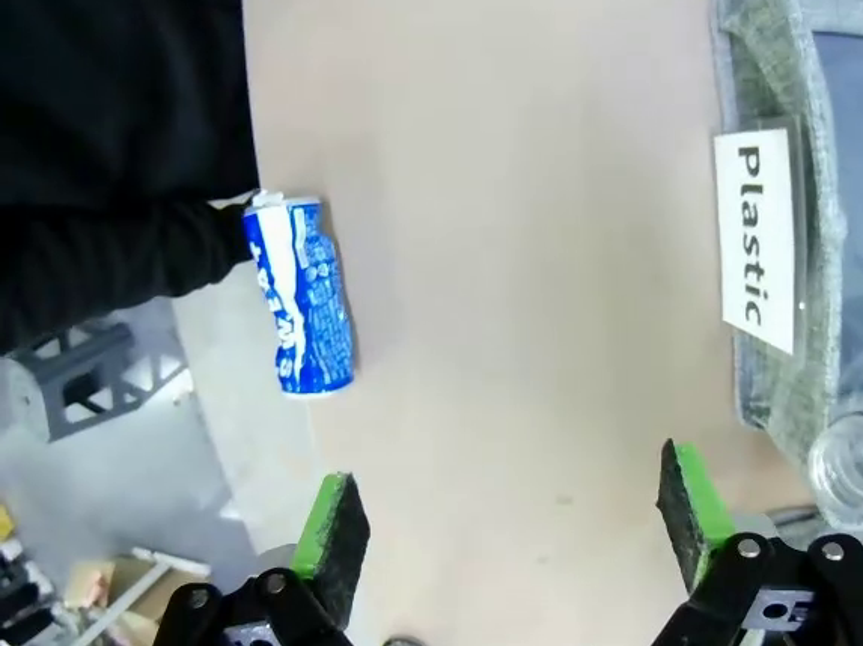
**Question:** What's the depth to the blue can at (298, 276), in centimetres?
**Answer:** Around 31.9 cm.

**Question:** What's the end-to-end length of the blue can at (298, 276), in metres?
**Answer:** It comes to about 0.130 m.

